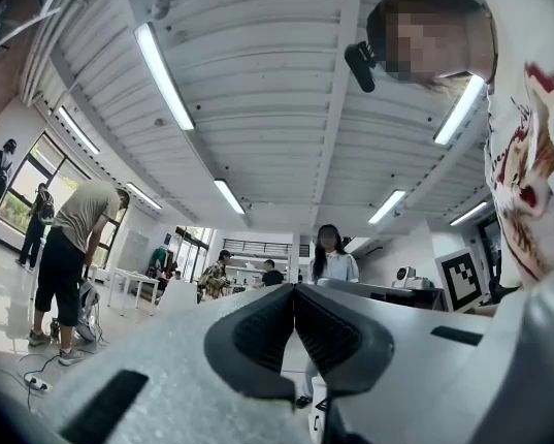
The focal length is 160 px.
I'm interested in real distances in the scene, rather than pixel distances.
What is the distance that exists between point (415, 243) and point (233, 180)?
5342 mm

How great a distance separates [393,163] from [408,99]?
1.125 m

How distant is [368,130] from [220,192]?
10.525 ft

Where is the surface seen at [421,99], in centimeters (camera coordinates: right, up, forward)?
(169.4, 143.7, 106.2)

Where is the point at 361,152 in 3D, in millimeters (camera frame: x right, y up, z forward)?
(1275, 1052, 2015)

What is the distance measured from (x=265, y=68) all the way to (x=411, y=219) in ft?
16.533

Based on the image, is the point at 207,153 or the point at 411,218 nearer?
the point at 207,153

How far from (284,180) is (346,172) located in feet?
3.784

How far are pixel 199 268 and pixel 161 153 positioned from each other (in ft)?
16.540

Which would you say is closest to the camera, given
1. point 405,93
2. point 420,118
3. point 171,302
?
point 171,302

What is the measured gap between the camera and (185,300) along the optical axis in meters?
0.696

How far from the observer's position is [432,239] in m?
3.099

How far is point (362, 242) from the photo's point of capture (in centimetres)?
491.4

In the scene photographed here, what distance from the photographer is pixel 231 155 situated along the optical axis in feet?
7.988

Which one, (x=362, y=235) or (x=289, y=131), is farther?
(x=362, y=235)

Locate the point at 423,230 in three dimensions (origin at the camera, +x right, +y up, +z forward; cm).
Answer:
(420.8, -34.0, 341.7)

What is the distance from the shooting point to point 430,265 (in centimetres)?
307.5

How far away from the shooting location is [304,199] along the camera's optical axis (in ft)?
11.332

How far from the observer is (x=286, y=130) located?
1902 mm

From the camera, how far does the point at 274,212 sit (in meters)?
4.148

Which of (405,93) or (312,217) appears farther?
(312,217)

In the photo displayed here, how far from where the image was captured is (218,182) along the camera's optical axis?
252.2 centimetres

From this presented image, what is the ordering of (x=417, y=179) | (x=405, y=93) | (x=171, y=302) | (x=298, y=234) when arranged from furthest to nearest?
1. (x=298, y=234)
2. (x=417, y=179)
3. (x=405, y=93)
4. (x=171, y=302)
